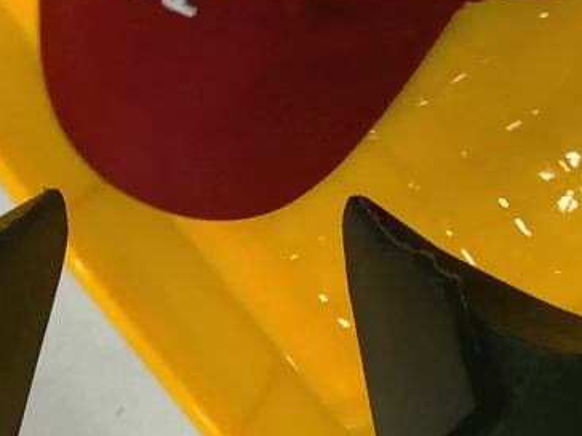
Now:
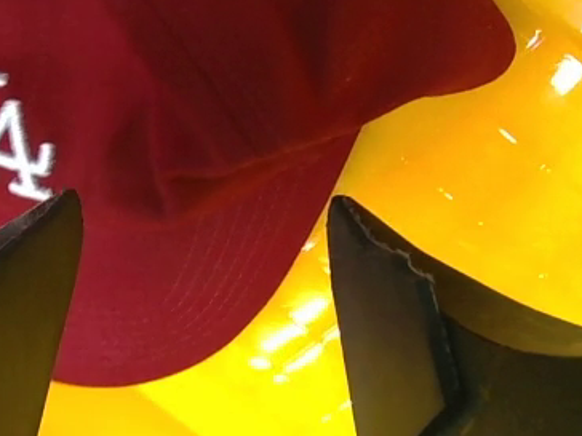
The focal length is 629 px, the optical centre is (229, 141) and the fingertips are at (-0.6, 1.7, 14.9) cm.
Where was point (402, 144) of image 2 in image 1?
[481, 38]
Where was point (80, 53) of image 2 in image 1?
out of view
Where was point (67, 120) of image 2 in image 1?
out of view
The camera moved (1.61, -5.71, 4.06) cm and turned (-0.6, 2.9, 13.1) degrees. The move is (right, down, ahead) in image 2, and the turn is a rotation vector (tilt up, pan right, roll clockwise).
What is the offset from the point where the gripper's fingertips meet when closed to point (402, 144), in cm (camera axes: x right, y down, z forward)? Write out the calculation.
Match in image 1: (481, 38)
Lens distortion: small
Corrected for the turn = (481, 38) rotated by (0.6, -2.9, -13.1) degrees = (416, -17)
Parallax in y = -17 - 144 = -161 px
Pixels from centre = -17 - 141 = -158 px
Depth = (focal length × move down - pixels from centre × move ahead) / parallax = (629 × (-5.71) - (-158) × 4.06) / (-161) = (-3591.59 - (-641.48)) / (-161) = -2950.11 / (-161) = 18.3 cm
Right of the camera = (x - centre x) × depth / focal length = (402 - 229) × 18.3 / 629 = 5.0 cm
Down from the camera = (y - centre y) × depth / focal length = (144 - 141) × 18.3 / 629 = 0.1 cm
Offset = (right, down, depth) - fingertips = (5.0, 0.1, 18.3) - (-0.6, 1.7, 14.9) = (5.6, -1.6, 3.4) cm
Between the fingers? no
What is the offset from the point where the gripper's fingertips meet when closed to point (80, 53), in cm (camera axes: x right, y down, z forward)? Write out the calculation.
Match in image 1: out of view, so can't triangulate
Depth by eye ≈ 16.1 cm
Right of the camera = (x - centre x) × depth / focal length = (80 - 229) × 16.1 / 629 = -3.8 cm
Down from the camera = (y - centre y) × depth / focal length = (53 - 141) × 16.1 / 629 = -2.3 cm
Offset = (right, down, depth) - fingertips = (-3.8, -2.3, 16.1) - (-0.6, 1.7, 14.9) = (-3.2, -4.0, 1.2) cm
Between the fingers? no
